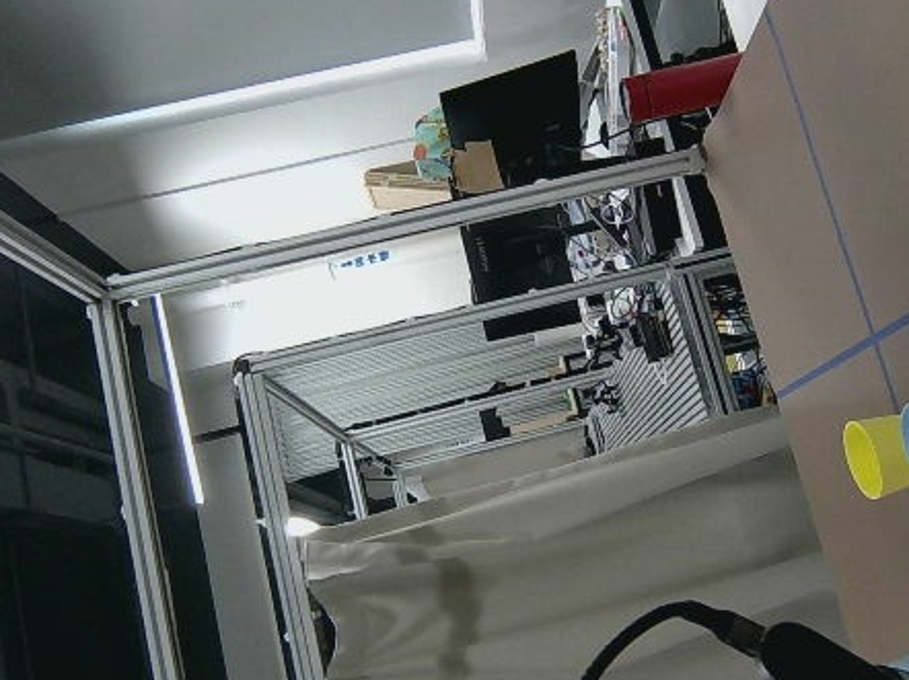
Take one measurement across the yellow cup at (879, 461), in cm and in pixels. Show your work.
True span ≈ 7.0 cm
Edges: (868, 420), (888, 493)
Span in pixels = √((888 − 868)² + (493 − 420)²) = 76 px
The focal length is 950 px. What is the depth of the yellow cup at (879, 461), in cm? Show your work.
Distance = focal length × true span / span in pixels = 950 × 7.0 / 76 = 87.5 cm
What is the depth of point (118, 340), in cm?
137.1
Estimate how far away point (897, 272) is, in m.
0.931
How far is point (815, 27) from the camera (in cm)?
97.9
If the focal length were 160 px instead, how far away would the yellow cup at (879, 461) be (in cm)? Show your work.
Distance = focal length × true span / span in pixels = 160 × 7.0 / 76 = 14.7 cm
